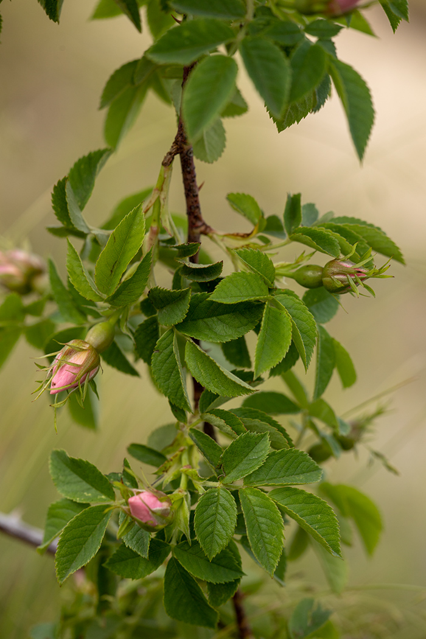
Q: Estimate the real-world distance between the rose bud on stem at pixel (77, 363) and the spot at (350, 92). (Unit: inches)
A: 4.2 in
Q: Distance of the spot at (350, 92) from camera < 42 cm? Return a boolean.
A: true
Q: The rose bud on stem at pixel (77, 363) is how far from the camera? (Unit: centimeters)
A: 20.1 cm
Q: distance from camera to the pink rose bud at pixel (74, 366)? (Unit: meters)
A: 0.199 m
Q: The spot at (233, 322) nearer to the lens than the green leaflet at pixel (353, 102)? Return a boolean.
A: false
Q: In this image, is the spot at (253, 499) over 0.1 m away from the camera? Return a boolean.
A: true
